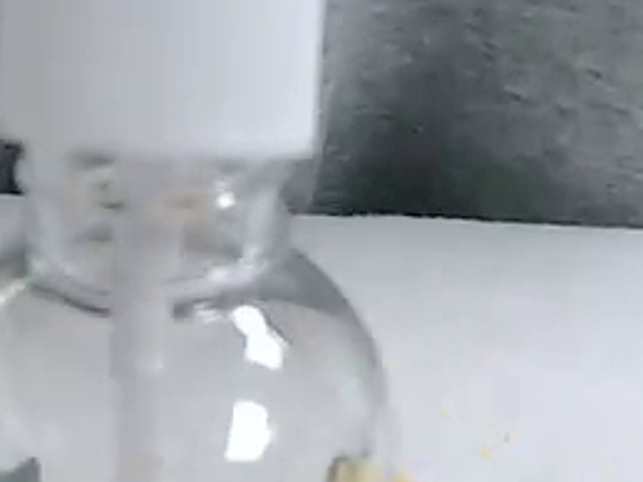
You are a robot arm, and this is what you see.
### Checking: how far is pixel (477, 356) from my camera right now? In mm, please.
315 mm

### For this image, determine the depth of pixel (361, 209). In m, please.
0.376 m

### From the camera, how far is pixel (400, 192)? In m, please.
0.374 m

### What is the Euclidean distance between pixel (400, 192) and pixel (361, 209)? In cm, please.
1.4 cm

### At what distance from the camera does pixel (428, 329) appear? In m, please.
0.322 m

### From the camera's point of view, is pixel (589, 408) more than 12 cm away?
yes

